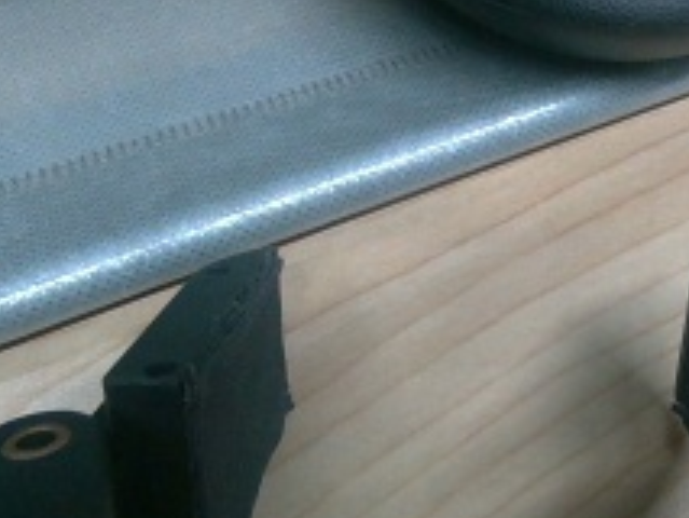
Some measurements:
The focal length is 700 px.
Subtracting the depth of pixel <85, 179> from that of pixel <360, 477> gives -0.9 in.
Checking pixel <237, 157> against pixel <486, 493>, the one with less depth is pixel <486, 493>.
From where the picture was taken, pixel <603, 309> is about 4.4 in away.
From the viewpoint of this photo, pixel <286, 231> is 4.7 in away.
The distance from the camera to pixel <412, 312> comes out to 4.4 in.
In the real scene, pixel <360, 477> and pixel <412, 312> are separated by 1.1 in, point to point.
